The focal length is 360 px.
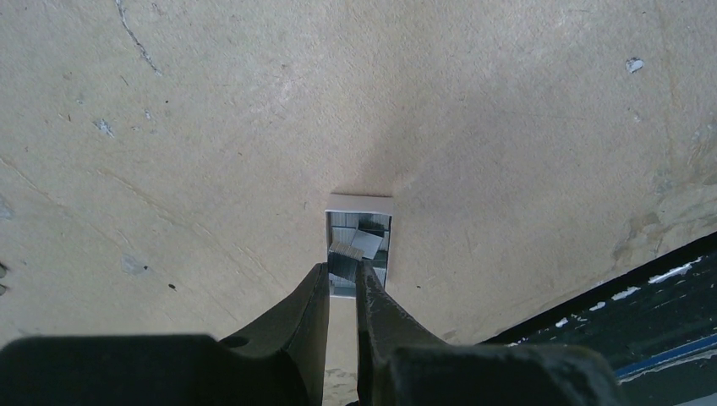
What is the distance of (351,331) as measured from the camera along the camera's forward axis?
223mm

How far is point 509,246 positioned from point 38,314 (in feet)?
0.965

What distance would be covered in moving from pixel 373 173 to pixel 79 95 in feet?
0.414

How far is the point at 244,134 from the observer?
0.502 ft

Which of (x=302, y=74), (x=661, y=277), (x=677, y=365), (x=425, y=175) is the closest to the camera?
(x=302, y=74)

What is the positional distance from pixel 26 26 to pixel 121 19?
3.7 centimetres

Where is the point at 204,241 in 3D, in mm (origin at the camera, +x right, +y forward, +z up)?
(-83, 189, -18)

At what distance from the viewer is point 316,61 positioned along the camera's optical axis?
135 mm

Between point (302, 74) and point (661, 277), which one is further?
point (661, 277)

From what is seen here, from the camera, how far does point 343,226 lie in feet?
0.553

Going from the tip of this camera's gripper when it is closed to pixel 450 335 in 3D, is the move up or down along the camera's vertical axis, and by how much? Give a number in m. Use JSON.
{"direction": "down", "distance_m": 0.053}

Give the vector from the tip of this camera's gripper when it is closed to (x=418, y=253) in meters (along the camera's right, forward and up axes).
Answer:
(0.035, 0.036, 0.001)

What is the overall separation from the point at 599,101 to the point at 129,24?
17.6 centimetres

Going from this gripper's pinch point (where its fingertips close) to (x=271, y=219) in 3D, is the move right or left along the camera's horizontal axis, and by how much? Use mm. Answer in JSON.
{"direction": "left", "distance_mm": 37}

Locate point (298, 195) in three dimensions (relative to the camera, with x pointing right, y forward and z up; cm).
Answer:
(-3.0, 16.9, 0.5)

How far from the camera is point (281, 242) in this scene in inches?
7.32

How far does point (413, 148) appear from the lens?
0.497 ft

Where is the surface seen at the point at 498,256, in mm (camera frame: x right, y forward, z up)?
(68, 182, -25)

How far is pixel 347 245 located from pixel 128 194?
4.33 inches

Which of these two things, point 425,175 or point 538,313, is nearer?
point 425,175

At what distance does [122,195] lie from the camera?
0.577 feet

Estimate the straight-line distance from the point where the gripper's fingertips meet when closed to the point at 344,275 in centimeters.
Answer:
2.5

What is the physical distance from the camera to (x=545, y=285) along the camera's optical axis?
19.1 centimetres

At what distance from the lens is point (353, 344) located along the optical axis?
23.1 cm

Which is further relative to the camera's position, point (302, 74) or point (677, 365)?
point (677, 365)

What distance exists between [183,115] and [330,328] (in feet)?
0.476

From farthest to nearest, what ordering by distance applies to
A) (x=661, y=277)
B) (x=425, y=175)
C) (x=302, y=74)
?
(x=661, y=277), (x=425, y=175), (x=302, y=74)
